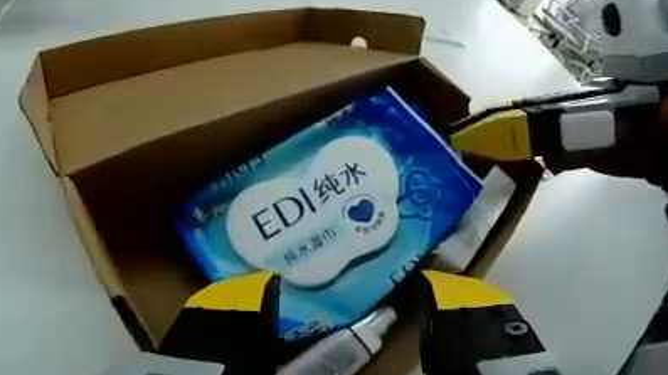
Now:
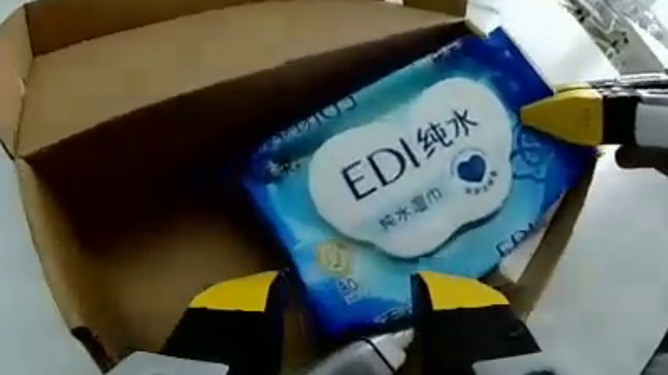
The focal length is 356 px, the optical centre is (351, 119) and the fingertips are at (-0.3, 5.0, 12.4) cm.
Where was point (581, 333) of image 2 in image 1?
[551, 331]
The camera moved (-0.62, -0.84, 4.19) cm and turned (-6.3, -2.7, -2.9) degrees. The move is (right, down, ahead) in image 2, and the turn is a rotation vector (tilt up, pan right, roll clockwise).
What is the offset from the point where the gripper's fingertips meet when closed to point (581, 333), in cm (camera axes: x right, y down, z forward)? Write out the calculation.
In image 1: (551, 331)
Lens distortion: too large to triangulate
Depth by eye ≈ 21.8 cm
Right of the camera ≈ 19.9 cm
Down from the camera ≈ 18.6 cm
Offset = (right, down, depth) - fingertips = (19.9, 18.6, 21.8) - (-0.3, 5.0, 12.4) = (20.2, 13.6, 9.4) cm
Would the fingertips close on that exact spot? no
